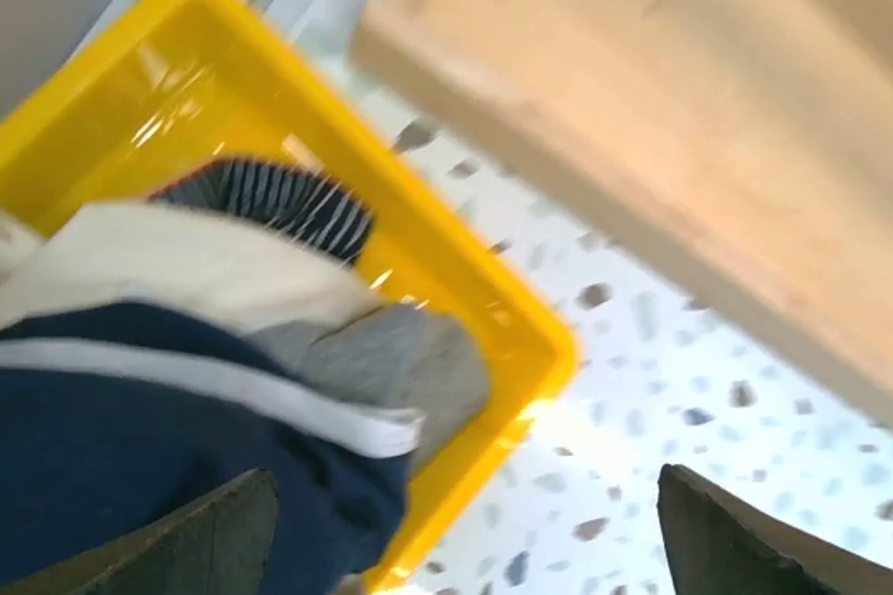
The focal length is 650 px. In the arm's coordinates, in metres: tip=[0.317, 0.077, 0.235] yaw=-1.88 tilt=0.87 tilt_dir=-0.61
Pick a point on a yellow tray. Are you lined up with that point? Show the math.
Yellow tray: at (186, 82)
Where the gripper would land if lowered straight down: (374, 418)
Offset right in the picture ≈ -0.079 m
Offset up in the picture ≈ 0.154 m
Picture right, in the arm's axes = (cos(yaw), sin(yaw)) = (cos(-1.88), sin(-1.88)) = (-0.304, -0.953)
Picture up, in the arm's axes = (-sin(yaw), cos(yaw)) = (0.953, -0.304)
Move = offset right × picture right + offset up × picture up = -0.079 × (-0.304, -0.953) + 0.154 × (0.953, -0.304) = (0.171, 0.028) m
Target = tip + move = (0.317, 0.077) + (0.171, 0.028) = (0.488, 0.105) m
Distance to move = √(0.171² + 0.028²) = 0.173 m
Lined up (within 0.02 m)? 0.173 ≥ 0.02, so no
